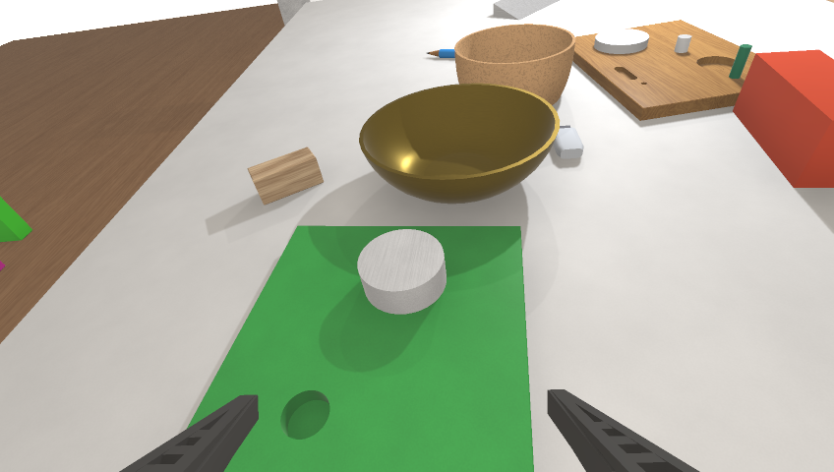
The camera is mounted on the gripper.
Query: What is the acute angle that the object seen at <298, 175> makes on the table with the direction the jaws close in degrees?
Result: 27
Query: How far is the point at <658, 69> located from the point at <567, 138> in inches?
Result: 6.1
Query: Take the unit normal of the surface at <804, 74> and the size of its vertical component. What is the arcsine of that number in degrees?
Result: 90
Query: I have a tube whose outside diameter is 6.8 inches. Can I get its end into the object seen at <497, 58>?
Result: nope
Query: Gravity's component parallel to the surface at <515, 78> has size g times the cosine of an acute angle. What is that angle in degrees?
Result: 2
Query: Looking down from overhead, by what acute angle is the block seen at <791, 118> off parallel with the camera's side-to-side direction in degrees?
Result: 79
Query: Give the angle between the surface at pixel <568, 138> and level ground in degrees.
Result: 0
